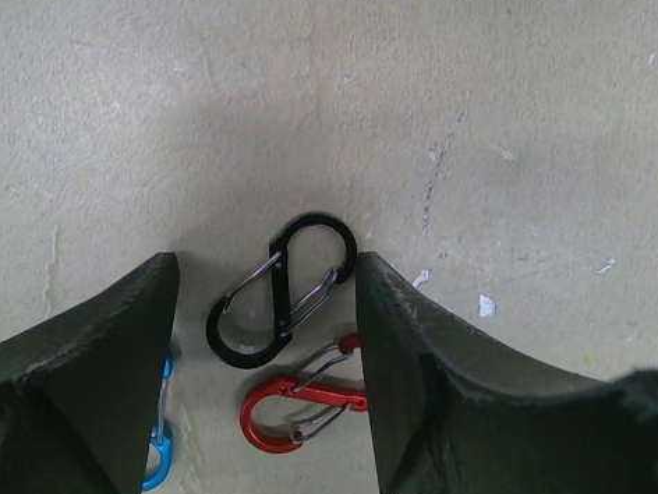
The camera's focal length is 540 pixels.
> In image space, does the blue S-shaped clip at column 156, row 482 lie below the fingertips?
yes
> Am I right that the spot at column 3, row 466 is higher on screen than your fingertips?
no
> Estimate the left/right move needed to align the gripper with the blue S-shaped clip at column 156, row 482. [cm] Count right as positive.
-3.4
